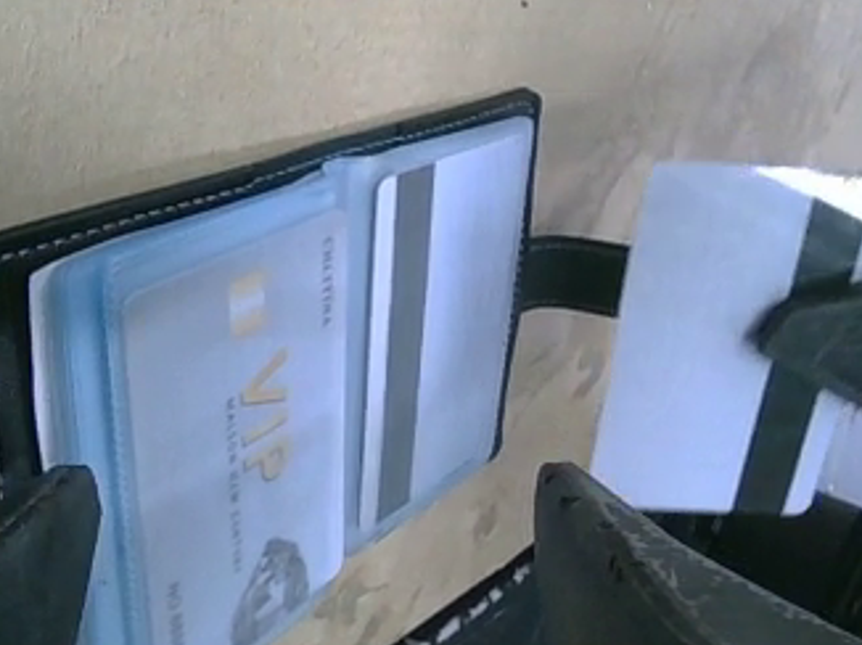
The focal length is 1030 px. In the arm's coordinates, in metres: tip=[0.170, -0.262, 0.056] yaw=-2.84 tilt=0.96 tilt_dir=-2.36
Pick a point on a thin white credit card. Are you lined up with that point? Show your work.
Thin white credit card: at (236, 342)
Going straight down, the gripper lands at: (151, 408)
Gap right in the picture ≈ 0.019 m
Gap up in the picture ≈ 0.004 m
Picture right, in the arm's axes = (cos(yaw), sin(yaw)) = (cos(-2.84), sin(-2.84)) = (-0.955, -0.297)
Picture up, in the arm's axes = (-sin(yaw), cos(yaw)) = (0.297, -0.955)
Move = gap right × picture right + gap up × picture up = 0.019 × (-0.955, -0.297) + 0.004 × (0.297, -0.955) = (-0.017, -0.009) m
Goal = tip + move = (0.170, -0.262) + (-0.017, -0.009) = (0.153, -0.271) m
Length of the move = √((-0.017)² + (-0.009)²) = 0.019 m
Lined up (within 0.02 m)? 0.019 < 0.02, so yes
